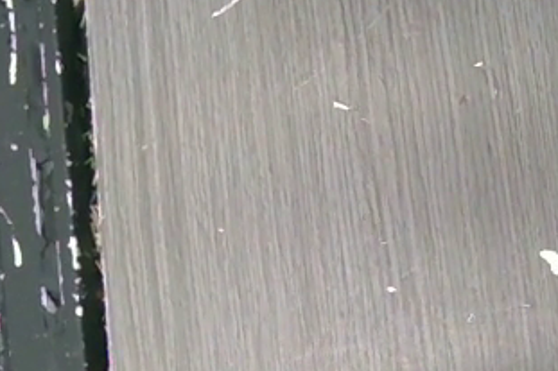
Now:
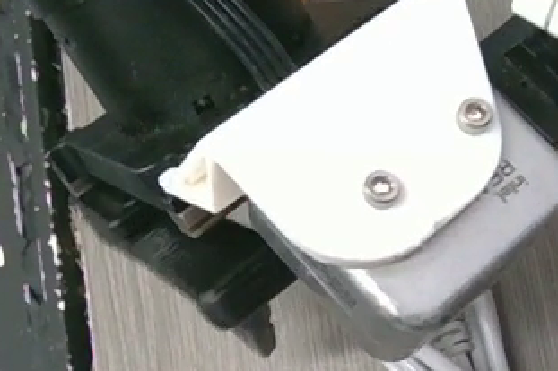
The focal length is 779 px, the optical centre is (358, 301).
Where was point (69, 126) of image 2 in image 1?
[92, 121]
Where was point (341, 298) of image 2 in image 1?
moved
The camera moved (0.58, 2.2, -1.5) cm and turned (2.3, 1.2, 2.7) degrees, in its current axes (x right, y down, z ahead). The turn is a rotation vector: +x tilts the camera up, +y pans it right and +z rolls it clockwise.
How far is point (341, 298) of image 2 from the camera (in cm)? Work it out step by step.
In image 1: it moved, so can't triangulate
Depth by eye ~ 12.8 cm
